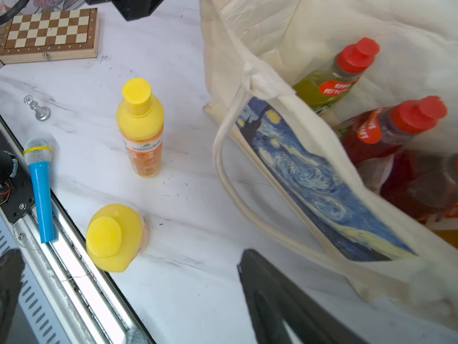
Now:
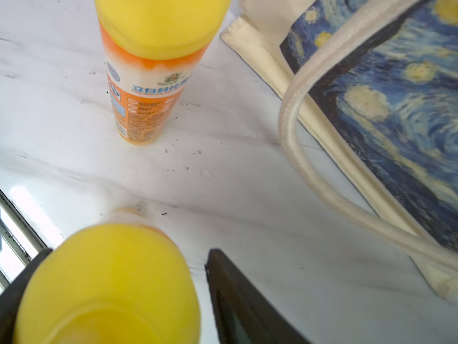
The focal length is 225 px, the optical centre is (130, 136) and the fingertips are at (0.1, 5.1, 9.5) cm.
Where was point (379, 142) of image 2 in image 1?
[282, 180]
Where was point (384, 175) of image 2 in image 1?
[296, 202]
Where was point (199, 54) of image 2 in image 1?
[157, 136]
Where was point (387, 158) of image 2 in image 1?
[289, 190]
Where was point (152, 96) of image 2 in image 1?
[141, 151]
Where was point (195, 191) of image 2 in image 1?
[182, 210]
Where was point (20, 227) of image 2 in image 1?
[70, 226]
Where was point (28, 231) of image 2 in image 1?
[74, 229]
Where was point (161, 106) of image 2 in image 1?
[147, 155]
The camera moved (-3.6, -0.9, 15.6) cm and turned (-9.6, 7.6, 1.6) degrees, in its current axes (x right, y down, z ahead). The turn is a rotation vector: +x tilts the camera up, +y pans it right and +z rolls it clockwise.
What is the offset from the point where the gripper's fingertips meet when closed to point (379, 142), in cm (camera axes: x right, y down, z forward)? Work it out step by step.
Match in image 1: (282, 180)
Lens distortion: small
With the camera's turn undone = (282, 180) rotated by (9.6, -7.6, -1.6) degrees = (240, 136)
Disparity in x = 240 − 379 = -139 px
Pixels from centre = 240 − 130 = 110 px
Depth = (focal length × move right − pixels from centre × move ahead) ÷ disparity = (225 × (-3.6) − 110 × 15.6) ÷ (-139) = (-810 − 1716) ÷ (-139) = -2526 ÷ (-139) = 18.2 cm
Right of the camera = (x − centre x) × depth ÷ focal length = (379 − 130) × 18.2 ÷ 225 = 20.1 cm
Down from the camera = (y − centre y) × depth ÷ focal length = (142 − 136) × 18.2 ÷ 225 = 0.5 cm
Offset = (right, down, depth) − fingertips = (20.1, 0.5, 18.2) − (0.1, 5.1, 9.5) = (20.0, -4.6, 8.7) cm
Would the fingertips close on that exact spot? no
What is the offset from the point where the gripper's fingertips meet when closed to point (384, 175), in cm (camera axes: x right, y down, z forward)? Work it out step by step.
Match in image 1: (296, 202)
Lens distortion: small
With the camera's turn undone = (296, 202) rotated by (9.6, -7.6, -1.6) degrees = (251, 155)
Disparity in x = 251 − 384 = -133 px
Pixels from centre = 251 − 130 = 121 px
Depth = (focal length × move right − pixels from centre × move ahead) ÷ disparity = (225 × (-3.6) − 121 × 15.6) ÷ (-133) = (-810 − 1887.6) ÷ (-133) = -2697.6 ÷ (-133) = 20.3 cm
Right of the camera ≈ 23.0 cm
Down from the camera ≈ 3.3 cm
Offset = (right, down, depth) − fingertips = (23.0, 3.3, 20.3) − (0.1, 5.1, 9.5) = (22.9, -1.8, 10.8) cm
Would the fingertips close on that exact spot? no
